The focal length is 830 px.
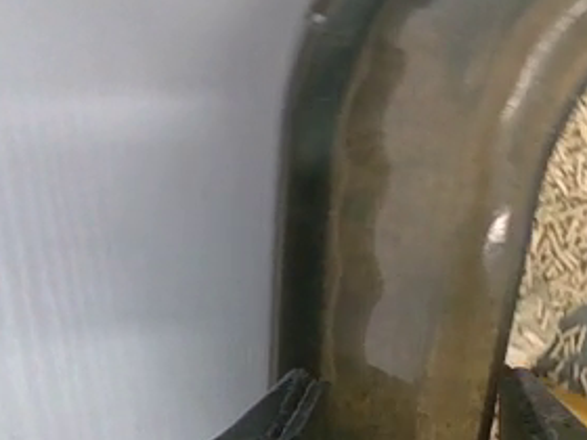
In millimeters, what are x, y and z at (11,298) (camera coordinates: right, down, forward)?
(-68, 20, 212)

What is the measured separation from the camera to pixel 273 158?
210 mm

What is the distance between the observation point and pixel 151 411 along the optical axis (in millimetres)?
214

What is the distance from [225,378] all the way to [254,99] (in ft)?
0.233

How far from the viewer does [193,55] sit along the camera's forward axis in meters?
0.208

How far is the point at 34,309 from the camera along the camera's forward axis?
212mm

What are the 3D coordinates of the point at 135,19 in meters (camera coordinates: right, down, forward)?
(-0.037, -0.047, 0.207)

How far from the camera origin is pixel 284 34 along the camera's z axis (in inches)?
8.18

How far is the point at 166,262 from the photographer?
0.211 m

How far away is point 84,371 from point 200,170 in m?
0.058

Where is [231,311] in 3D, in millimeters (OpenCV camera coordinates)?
(-15, 23, 213)

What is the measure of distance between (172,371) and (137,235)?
0.036 m

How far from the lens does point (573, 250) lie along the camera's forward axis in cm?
20.3

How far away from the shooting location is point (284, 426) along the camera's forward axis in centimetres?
11.0

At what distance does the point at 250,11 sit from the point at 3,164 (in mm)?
70

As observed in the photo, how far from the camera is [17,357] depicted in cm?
21.3
